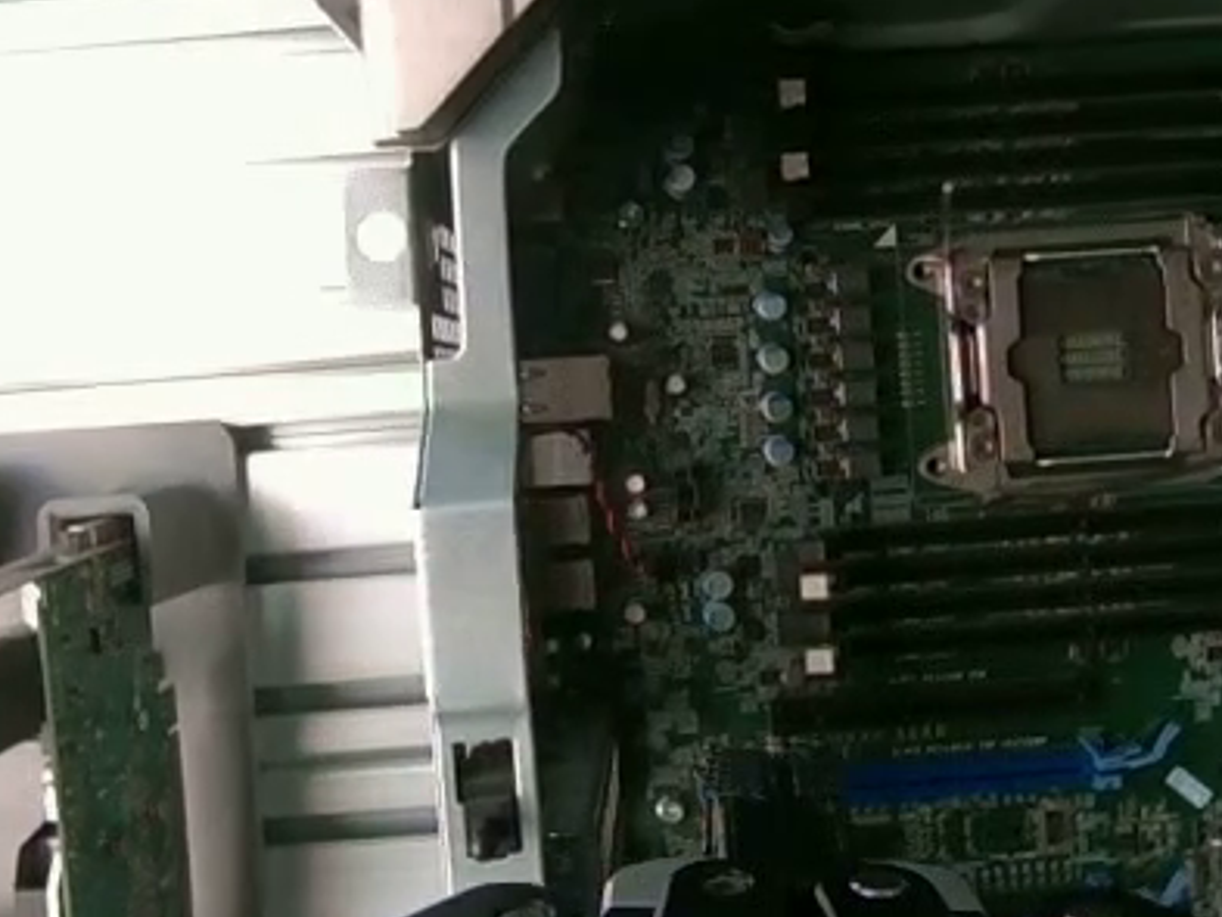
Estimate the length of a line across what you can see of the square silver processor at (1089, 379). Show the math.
Physical size ~ 7.4 cm
Edge pixels: (1077, 228), (1099, 485)
Size in the image = sqrt((1099 - 1077)**2 + (485 - 228)**2) = 258 px
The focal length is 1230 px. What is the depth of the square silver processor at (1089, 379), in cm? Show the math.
Distance = focal length * physical size / size in the image = 1230 * 7.4 / 258 = 35.3 cm
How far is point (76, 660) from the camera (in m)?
0.294
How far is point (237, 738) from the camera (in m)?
0.365
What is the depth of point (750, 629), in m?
0.351
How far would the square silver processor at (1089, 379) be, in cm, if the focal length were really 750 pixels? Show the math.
Distance = focal length * physical size / size in the image = 750 * 7.4 / 258 = 21.5 cm
